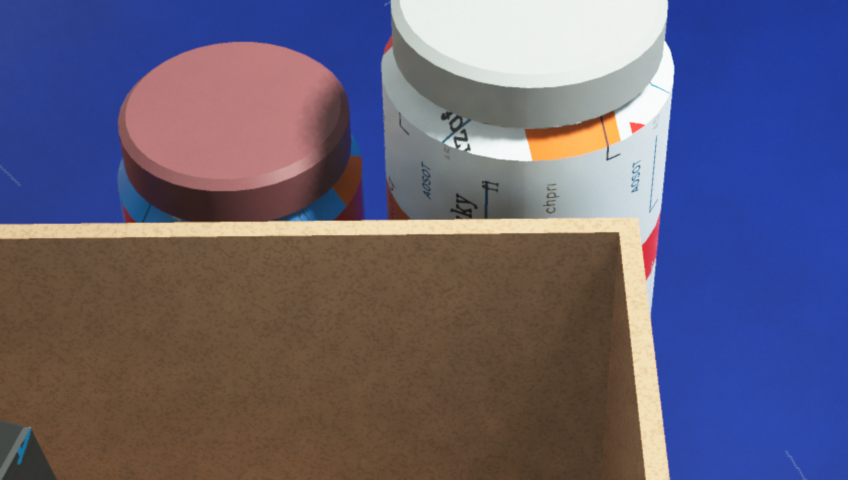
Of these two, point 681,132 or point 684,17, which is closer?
point 681,132

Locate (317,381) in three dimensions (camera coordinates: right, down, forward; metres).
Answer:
(-0.024, 0.032, 0.432)

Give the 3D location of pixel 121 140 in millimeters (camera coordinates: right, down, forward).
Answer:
(-73, -24, 451)

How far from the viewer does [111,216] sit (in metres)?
0.58

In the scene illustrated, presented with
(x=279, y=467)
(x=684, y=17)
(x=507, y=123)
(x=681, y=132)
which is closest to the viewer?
(x=507, y=123)

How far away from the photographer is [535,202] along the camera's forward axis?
414 millimetres

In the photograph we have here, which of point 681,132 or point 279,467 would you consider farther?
point 681,132

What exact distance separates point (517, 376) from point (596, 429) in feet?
0.09

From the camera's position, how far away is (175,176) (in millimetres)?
439

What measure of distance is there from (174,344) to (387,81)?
7.6 cm

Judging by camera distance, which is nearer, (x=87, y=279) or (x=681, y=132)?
(x=87, y=279)

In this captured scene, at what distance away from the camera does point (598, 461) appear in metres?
0.45

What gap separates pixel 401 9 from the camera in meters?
0.41

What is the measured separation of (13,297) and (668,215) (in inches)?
9.26

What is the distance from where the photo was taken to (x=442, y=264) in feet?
1.33

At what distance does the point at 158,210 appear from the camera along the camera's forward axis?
17.85 inches

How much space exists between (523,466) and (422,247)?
0.252 ft

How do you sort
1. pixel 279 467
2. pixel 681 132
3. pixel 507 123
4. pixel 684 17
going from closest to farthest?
pixel 507 123 → pixel 279 467 → pixel 681 132 → pixel 684 17

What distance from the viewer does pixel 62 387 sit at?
0.43m

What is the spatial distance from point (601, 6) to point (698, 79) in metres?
0.22

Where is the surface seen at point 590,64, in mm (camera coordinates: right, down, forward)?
(35, -37, 398)

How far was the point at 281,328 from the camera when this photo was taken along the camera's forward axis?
0.42m

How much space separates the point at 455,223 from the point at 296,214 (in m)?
0.06
